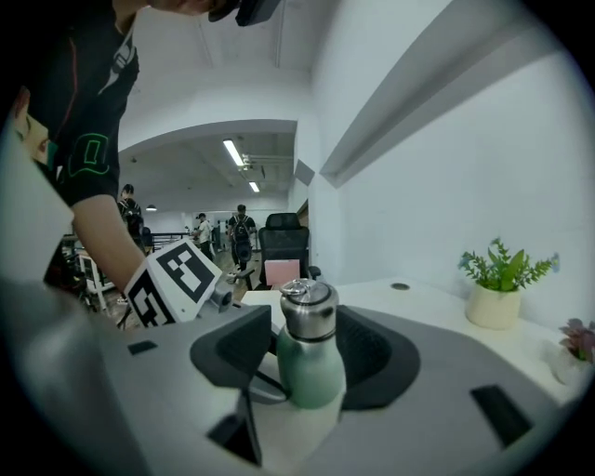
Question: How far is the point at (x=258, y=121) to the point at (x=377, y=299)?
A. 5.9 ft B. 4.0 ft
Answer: A

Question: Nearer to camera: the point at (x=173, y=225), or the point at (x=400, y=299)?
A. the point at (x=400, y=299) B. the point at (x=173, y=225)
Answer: A

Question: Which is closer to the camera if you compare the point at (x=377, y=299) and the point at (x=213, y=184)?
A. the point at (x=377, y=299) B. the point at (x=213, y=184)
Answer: A

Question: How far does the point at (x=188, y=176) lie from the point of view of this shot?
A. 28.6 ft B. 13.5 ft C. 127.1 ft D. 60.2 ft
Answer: B

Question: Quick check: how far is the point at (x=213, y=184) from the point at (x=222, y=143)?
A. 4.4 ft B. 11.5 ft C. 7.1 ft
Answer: C

